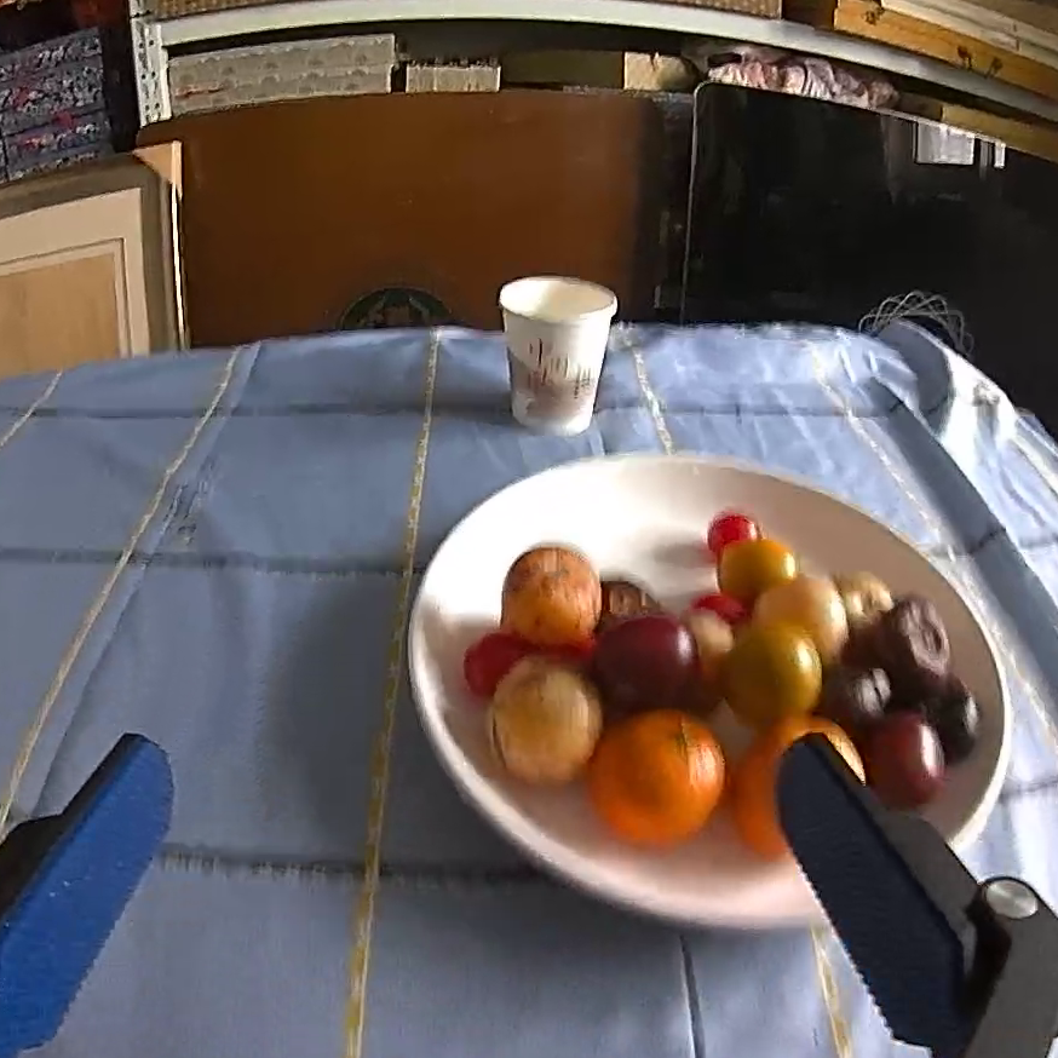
1. How broad is the white printed paper cup seen at (553, 320)?
I'd put it at 62mm.
2. What's the distance to the white printed paper cup seen at (553, 320) from the camera position?
Close to 430mm.
